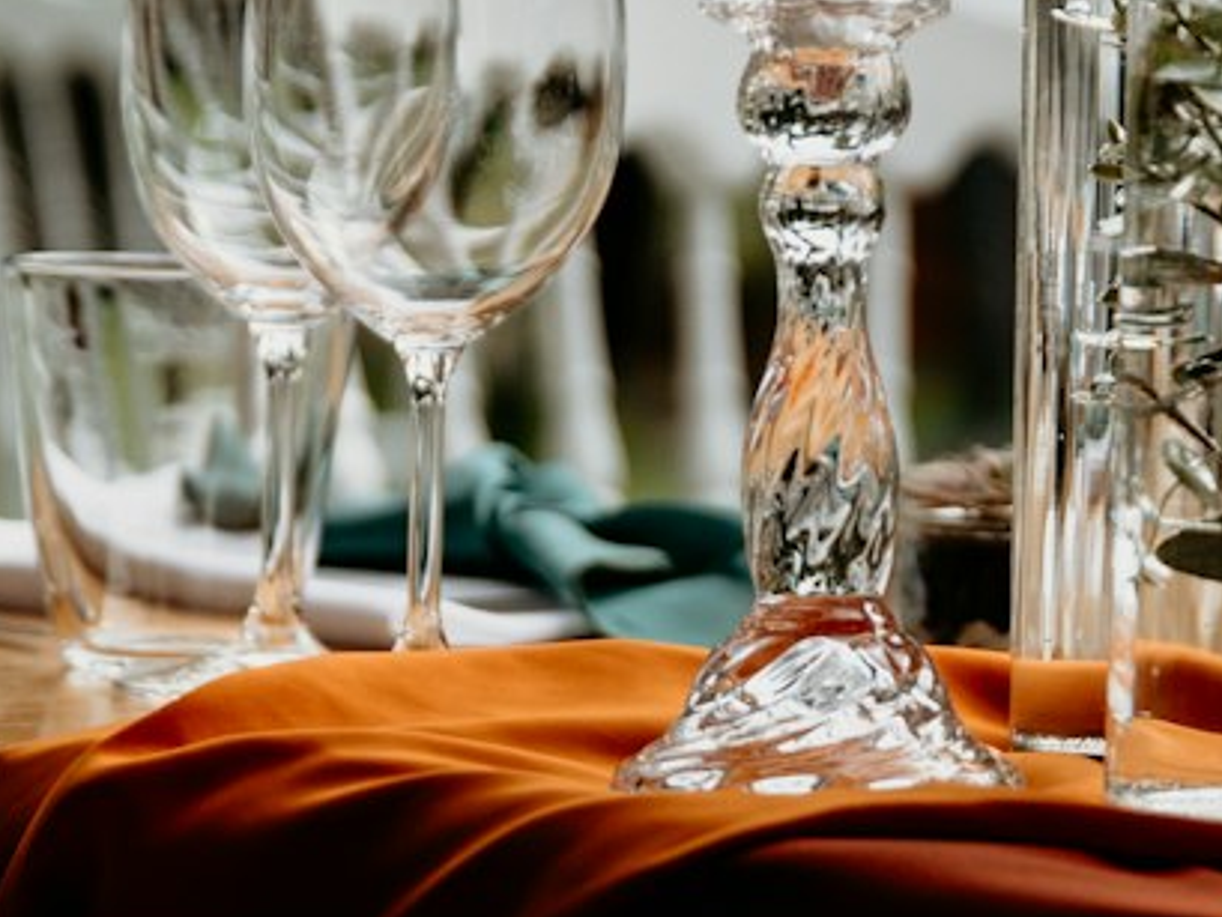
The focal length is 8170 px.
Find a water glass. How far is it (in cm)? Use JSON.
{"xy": [138, 464], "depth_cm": 206.2}
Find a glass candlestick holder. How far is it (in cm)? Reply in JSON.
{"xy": [814, 446], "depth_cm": 181.4}
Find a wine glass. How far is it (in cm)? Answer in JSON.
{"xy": [440, 79], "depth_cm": 186.0}
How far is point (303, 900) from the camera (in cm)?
170.0
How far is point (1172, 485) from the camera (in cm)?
167.1
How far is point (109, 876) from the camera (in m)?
1.72
